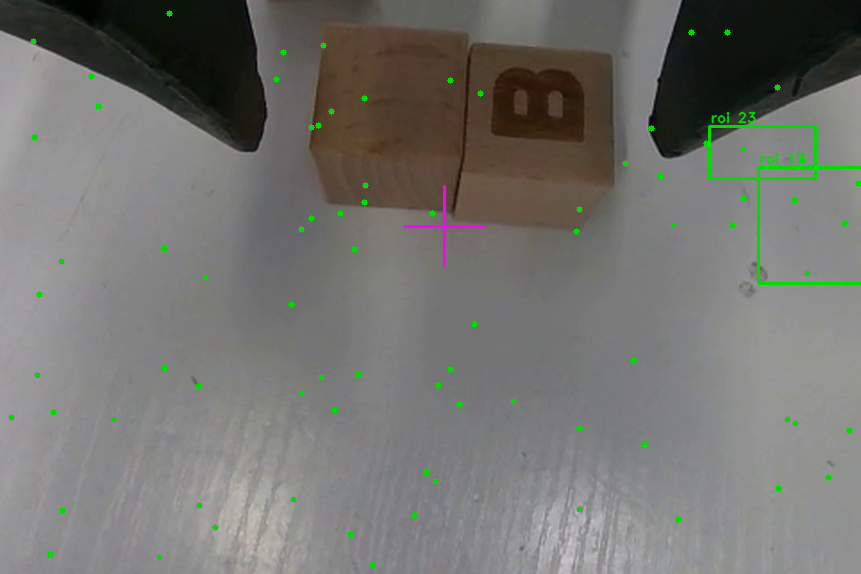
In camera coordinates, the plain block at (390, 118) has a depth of one hundred thirty-seven millimetres.
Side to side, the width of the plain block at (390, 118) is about twenty-nine millimetres.
